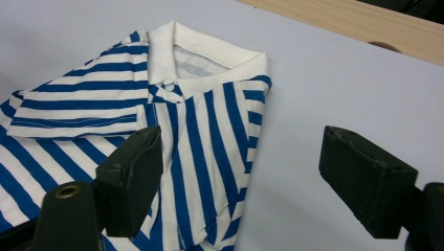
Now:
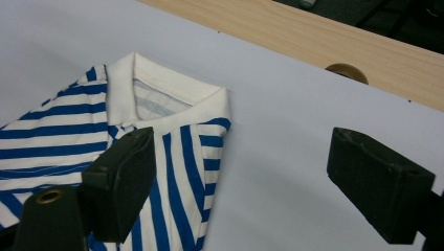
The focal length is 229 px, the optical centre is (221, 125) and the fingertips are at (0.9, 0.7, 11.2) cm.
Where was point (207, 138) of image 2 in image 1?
[251, 92]
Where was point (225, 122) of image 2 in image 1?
[267, 81]
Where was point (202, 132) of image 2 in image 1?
[246, 87]
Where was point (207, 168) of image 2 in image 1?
[251, 121]
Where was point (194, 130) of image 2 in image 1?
[237, 86]
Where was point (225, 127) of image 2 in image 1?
[268, 84]
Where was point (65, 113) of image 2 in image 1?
[108, 70]
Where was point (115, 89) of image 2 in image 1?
[156, 52]
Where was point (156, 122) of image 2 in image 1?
[197, 81]
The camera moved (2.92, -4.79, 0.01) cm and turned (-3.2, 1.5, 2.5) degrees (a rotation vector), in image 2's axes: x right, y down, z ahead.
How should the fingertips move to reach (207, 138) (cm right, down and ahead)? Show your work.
Match in image 1: (251, 92)
Lens distortion: small
Without the rotation = (251, 92) rotated by (3.2, -1.5, -2.5) degrees = (243, 78)
Disparity in y = 78 - 138 = -60 px
Pixels from centre = 78 - 125 = -47 px
Depth = (focal length * move down - pixels from centre * move ahead) / disparity = (229 * (-4.79) - (-47) * 0.01) / (-60) = (-1096.91 - (-0.47)) / (-60) = -1096.44 / (-60) = 18.3 cm
Right of the camera = (x - centre x) * depth / focal length = (207 - 221) * 18.3 / 229 = -1.1 cm
Down from the camera = (y - centre y) * depth / focal length = (138 - 125) * 18.3 / 229 = 1.0 cm
From the fingertips = (right, down, depth) - fingertips = (-1.1, 1.0, 18.3) - (0.9, 0.7, 11.2) = (-2.0, 0.3, 7.1) cm
Is that point where the fingertips would close? no
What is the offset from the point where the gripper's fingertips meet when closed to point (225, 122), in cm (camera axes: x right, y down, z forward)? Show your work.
Match in image 1: (267, 81)
Lens distortion: small
Without the rotation = (267, 81) rotated by (3.2, -1.5, -2.5) degrees = (259, 66)
Disparity in y = 66 - 122 = -56 px
Pixels from centre = 66 - 125 = -59 px
Depth = (focal length * move down - pixels from centre * move ahead) / disparity = (229 * (-4.79) - (-59) * 0.01) / (-56) = (-1096.91 - (-0.59)) / (-56) = -1096.32 / (-56) = 19.6 cm
Right of the camera = (x - centre x) * depth / focal length = (225 - 221) * 19.6 / 229 = 0.3 cm
Down from the camera = (y - centre y) * depth / focal length = (122 - 125) * 19.6 / 229 = -0.3 cm
From the fingertips = (right, down, depth) - fingertips = (0.3, -0.3, 19.6) - (0.9, 0.7, 11.2) = (-0.6, -1.0, 8.4) cm
Is that point where the fingertips would close? no
